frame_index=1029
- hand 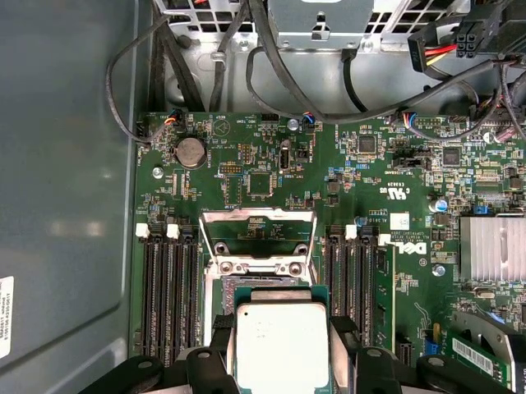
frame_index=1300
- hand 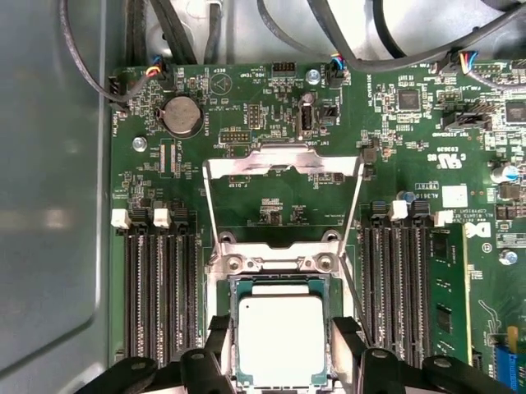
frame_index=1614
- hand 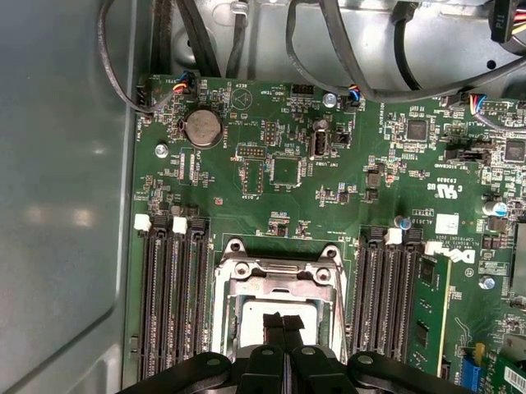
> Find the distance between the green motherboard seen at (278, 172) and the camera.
0.189 metres
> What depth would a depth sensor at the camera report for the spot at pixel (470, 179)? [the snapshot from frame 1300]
0.174 metres
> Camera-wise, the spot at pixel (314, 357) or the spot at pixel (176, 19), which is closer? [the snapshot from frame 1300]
the spot at pixel (314, 357)
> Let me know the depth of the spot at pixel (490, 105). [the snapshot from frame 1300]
0.176 metres
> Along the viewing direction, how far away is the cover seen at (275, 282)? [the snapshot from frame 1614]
0.185 metres
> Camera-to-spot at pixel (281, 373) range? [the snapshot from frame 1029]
0.139 metres
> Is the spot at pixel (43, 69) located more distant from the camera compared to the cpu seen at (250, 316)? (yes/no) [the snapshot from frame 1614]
no
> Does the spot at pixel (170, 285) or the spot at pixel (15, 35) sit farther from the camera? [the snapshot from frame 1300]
the spot at pixel (170, 285)
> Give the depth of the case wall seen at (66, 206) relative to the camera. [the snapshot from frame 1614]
0.134 metres
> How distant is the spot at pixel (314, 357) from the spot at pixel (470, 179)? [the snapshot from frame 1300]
0.125 metres
